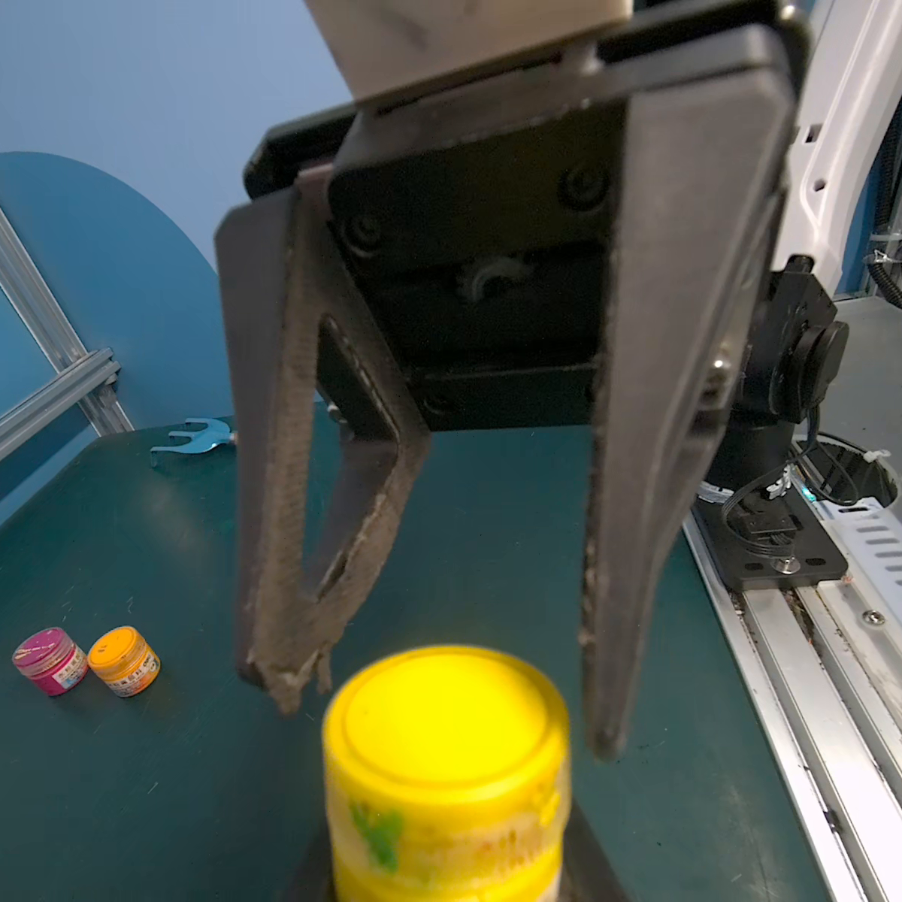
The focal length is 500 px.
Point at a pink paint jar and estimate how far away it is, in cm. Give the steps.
Location: (49, 659)
Edge pixels: (29, 637), (73, 686)
Span in pixels = √((73 - 29)² + (686 - 637)²) = 66 px
Physical span ≈ 4.3 cm
Distance from the camera = focal length × physical span / span in pixels = 500 × 4.3 / 66 = 32.6 cm
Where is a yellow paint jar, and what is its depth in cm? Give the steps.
Location: (446, 727)
Edge pixels: (325, 774), (569, 774)
Span in pixels = 569 - 325 = 244 px
Physical span ≈ 3.2 cm
Distance from the camera = focal length × physical span / span in pixels = 500 × 3.2 / 244 = 6.6 cm
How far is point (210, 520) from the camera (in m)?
0.48
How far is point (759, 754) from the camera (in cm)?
24.9
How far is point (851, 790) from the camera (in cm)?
23.2
